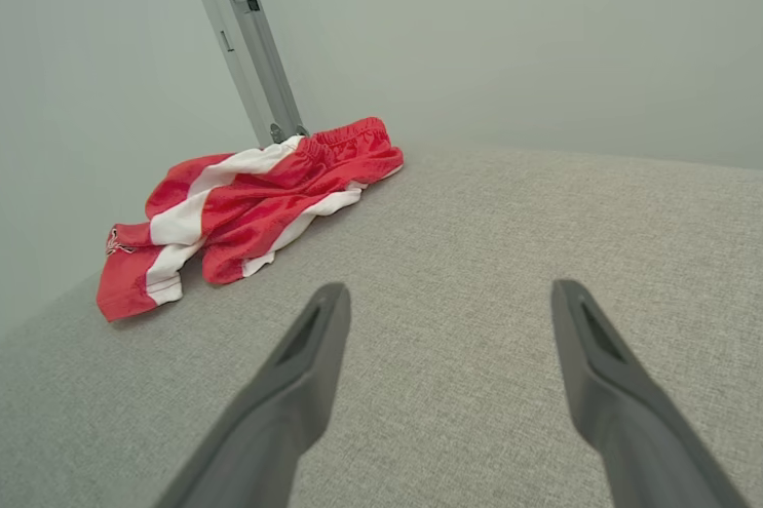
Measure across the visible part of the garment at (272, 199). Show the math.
True size ≈ 26.2 cm
Edge pixels: (107, 256), (402, 156)
Apparent size = sqrt((402 - 107)^2 + (256 - 156)^2) = 311 px
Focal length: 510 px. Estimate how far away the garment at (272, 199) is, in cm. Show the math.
Depth = focal length * true size / apparent size = 510 * 26.2 / 311 = 43.0 cm
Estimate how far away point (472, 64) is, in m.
0.80
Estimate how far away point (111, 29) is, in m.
0.75
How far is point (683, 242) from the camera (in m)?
0.31
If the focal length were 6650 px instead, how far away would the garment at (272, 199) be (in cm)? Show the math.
Depth = focal length * true size / apparent size = 6650 * 26.2 / 311 = 560.2 cm
